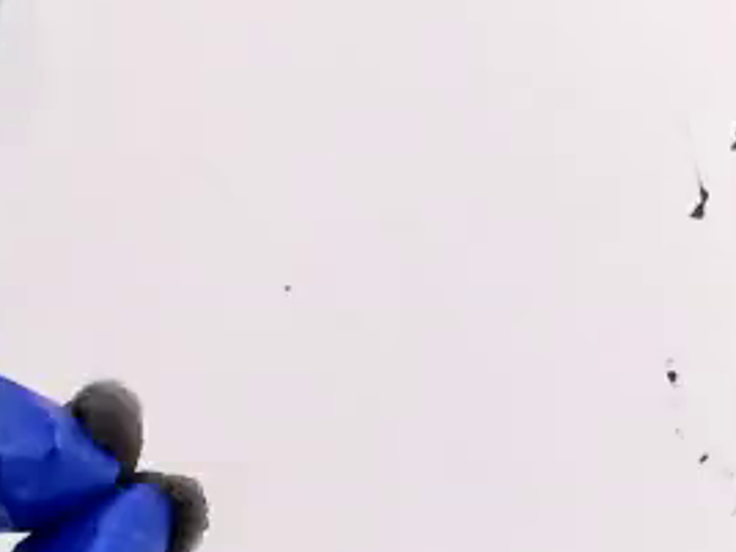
In this photo, does pixel <330, 536> lie less than 4.7 inches from the point the shot was taken from?
(A) No
(B) Yes
Answer: A
Give me the range from the camera to pixel <297, 297>. Round it.
Answer: 7 inches.
Depth estimate for pixel <649, 210>, please.
(A) 6 inches
(B) 3 inches
Answer: A
how far away is pixel <627, 155> from the camera in this shot
(A) 6 inches
(B) 1 inch
(C) 2 inches
(D) 3 inches
Answer: A
Where along the depth axis is pixel <539, 42>, counting from the camera?
(A) 12 inches
(B) 22 inches
(C) 6 inches
Answer: C
i need the depth for pixel <495, 157>
(A) 1 inch
(B) 6 inches
(C) 3 inches
Answer: B
distance from camera to pixel <512, 328>?
(A) 3 inches
(B) 1 inch
(C) 6 inches
Answer: C
